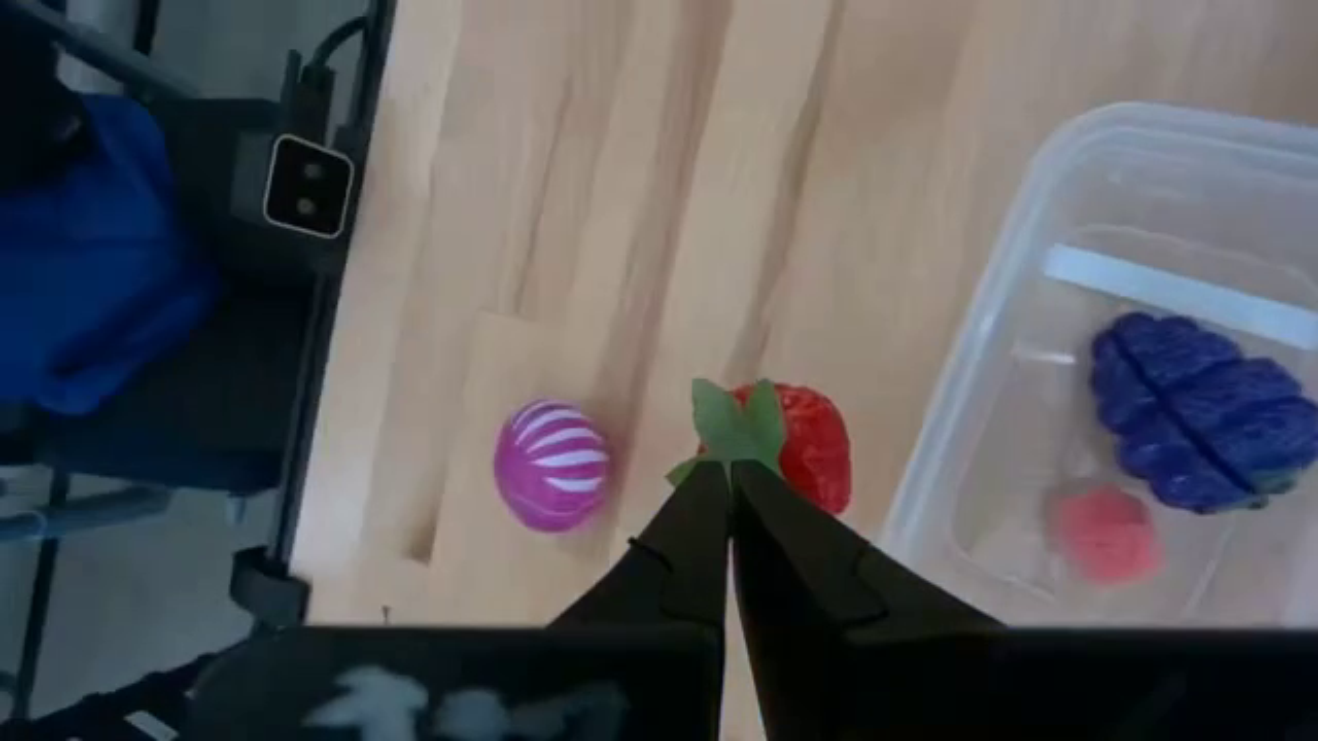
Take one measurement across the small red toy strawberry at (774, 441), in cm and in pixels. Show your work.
Real size ~ 3.0 cm
Edge pixels: (697, 428), (847, 455)
Size in the image = sqrt((847 - 697)**2 + (455 - 428)**2) = 152 px
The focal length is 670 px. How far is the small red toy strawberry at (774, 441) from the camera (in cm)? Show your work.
Distance = focal length * real size / size in the image = 670 * 3.0 / 152 = 13.2 cm
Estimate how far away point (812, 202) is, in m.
0.27
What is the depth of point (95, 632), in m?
1.57
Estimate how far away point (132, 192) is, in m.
0.67
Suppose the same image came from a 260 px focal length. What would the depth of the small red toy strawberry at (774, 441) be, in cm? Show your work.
Distance = focal length * real size / size in the image = 260 * 3.0 / 152 = 5.1 cm
